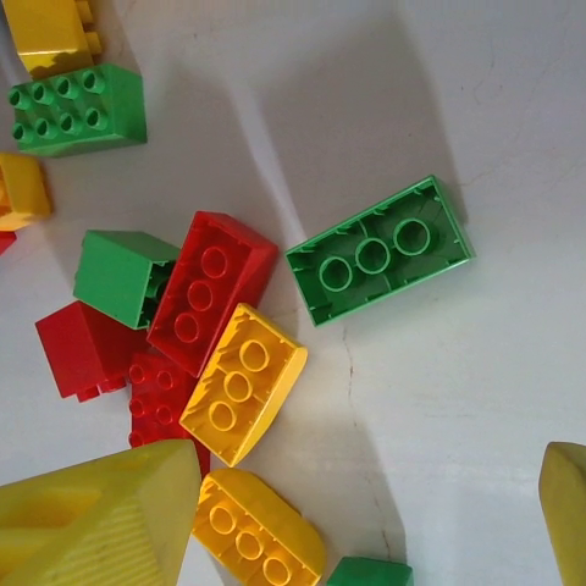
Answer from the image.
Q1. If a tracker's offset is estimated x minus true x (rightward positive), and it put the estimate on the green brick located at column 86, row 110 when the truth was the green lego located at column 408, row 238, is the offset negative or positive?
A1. negative

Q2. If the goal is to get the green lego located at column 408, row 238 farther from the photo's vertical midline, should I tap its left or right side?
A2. left

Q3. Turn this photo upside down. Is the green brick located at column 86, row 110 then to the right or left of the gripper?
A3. right

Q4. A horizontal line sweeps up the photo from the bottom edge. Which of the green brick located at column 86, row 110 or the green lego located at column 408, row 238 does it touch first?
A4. the green lego

